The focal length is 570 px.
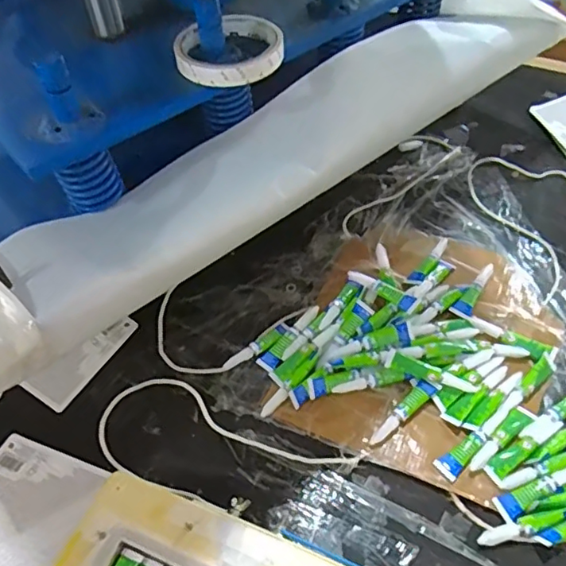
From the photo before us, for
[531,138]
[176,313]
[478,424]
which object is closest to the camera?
[478,424]

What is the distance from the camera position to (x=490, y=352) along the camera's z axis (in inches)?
20.92

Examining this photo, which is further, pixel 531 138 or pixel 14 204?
pixel 531 138

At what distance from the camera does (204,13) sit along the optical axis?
453mm

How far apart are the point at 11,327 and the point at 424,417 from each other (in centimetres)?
34.6

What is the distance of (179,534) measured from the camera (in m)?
0.426

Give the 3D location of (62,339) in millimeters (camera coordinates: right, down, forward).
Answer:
(-165, 43, 424)

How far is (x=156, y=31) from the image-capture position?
20.95 inches

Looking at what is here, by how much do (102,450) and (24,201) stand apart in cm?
23.0

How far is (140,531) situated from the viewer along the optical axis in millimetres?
432

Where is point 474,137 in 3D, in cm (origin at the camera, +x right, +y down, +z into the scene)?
(25.8, -19.5, 76.6)

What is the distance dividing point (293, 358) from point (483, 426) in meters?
0.179

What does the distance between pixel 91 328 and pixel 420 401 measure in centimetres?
28.8

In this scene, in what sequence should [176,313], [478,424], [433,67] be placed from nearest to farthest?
[478,424], [433,67], [176,313]

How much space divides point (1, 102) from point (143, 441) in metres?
0.315

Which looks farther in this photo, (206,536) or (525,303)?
(525,303)

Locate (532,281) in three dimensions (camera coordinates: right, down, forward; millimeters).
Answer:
(263, -2, 603)

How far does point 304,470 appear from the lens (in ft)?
1.602

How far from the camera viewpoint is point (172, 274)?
0.462m

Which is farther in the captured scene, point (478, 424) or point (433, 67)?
point (433, 67)

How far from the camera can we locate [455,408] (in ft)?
1.669

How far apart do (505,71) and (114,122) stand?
44.3 cm

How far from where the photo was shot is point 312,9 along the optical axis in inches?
21.24
